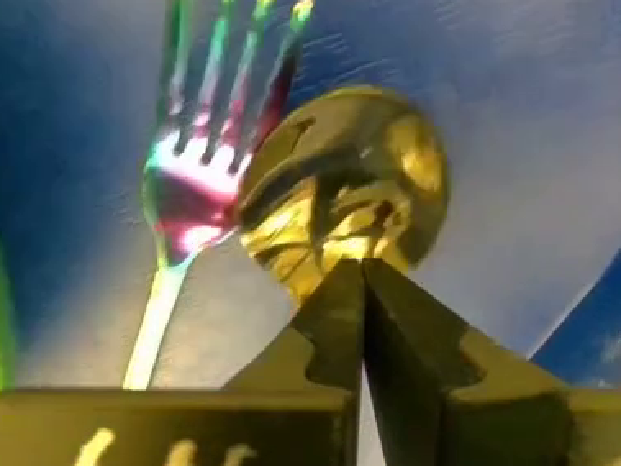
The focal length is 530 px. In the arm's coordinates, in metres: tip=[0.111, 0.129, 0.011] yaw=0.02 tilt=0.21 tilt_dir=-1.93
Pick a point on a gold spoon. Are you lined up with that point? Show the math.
Gold spoon: pixel (344, 194)
Where the gripper would land: (357, 236)
Error right in the picture ≈ -0.003 m
Error up in the picture ≈ 0.016 m
Picture right, in the arm's axes = (cos(yaw), sin(yaw)) = (cos(0.02), sin(0.02)) = (1.000, 0.020)
Picture up, in the arm's axes = (-sin(yaw), cos(yaw)) = (-0.020, 1.000)
Move = error right × picture right + error up × picture up = -0.003 × (1.000, 0.020) + 0.016 × (-0.020, 1.000) = (-0.003, 0.016) m
Goal = tip + move = (0.111, 0.129) + (-0.003, 0.016) = (0.108, 0.145) m
Length of the move = √((-0.003)² + 0.016²) = 0.016 m
Lined up (within 0.02 m)? 0.016 < 0.02, so yes
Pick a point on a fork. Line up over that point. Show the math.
Fork: pixel (208, 137)
Where the gripper would land: (357, 236)
Error right in the picture ≈ -0.032 m
Error up in the picture ≈ 0.025 m
Picture right, in the arm's axes = (cos(yaw), sin(yaw)) = (cos(0.02), sin(0.02)) = (1.000, 0.020)
Picture up, in the arm's axes = (-sin(yaw), cos(yaw)) = (-0.020, 1.000)
Move = error right × picture right + error up × picture up = -0.032 × (1.000, 0.020) + 0.025 × (-0.020, 1.000) = (-0.033, 0.024) m
Goal = tip + move = (0.111, 0.129) + (-0.033, 0.024) = (0.078, 0.153) m
Length of the move = √((-0.033)² + 0.024²) = 0.041 m
Already lined up (within 0.02 m)? 0.041 ≥ 0.02, so no
